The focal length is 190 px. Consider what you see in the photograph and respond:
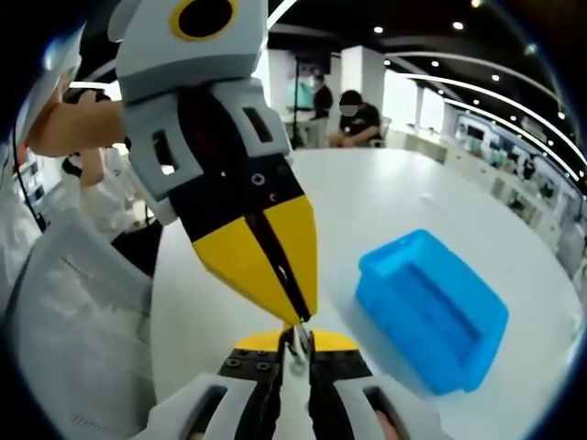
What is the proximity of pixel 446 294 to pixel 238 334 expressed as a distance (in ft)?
0.81

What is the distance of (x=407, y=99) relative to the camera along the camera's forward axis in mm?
3484

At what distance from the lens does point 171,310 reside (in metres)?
0.18

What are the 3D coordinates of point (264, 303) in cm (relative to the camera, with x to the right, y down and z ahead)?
(-1.3, 2.8, 7.4)

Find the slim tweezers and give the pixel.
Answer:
[298,339]

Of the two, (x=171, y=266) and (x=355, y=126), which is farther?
(x=355, y=126)

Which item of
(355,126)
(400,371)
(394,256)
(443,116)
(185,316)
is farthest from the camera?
(443,116)

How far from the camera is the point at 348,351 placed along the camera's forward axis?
0.237 feet

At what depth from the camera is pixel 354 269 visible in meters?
0.23

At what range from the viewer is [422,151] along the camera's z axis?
245.2 centimetres

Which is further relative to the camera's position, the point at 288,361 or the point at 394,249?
the point at 394,249

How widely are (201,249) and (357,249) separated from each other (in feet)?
0.75

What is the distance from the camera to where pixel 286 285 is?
8.3 centimetres

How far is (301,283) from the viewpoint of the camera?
8.0cm

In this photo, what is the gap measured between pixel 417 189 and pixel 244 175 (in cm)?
52.9

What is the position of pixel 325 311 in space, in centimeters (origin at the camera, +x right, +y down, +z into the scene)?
(3.0, 7.9, 18.8)

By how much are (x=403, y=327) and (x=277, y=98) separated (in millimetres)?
4330

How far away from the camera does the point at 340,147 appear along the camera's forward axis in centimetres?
186.7
